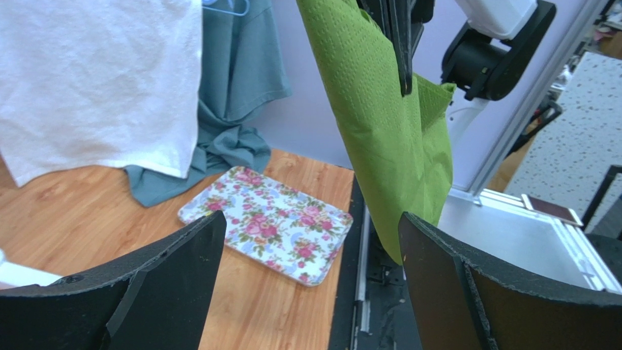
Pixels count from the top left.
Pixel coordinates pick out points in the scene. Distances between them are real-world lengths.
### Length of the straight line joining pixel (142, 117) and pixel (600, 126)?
252.6 cm.

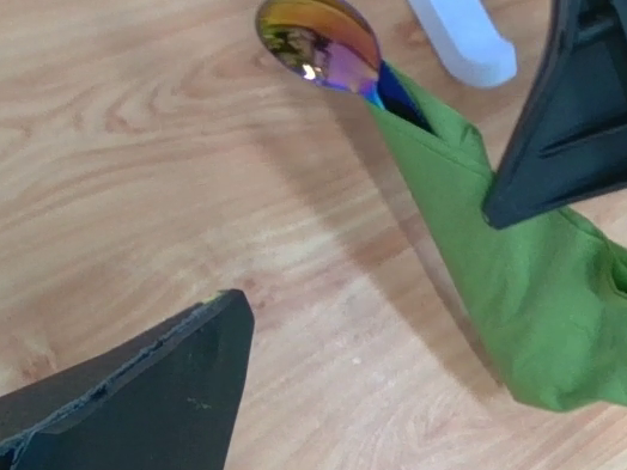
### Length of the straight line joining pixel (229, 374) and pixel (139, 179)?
24.1 cm.

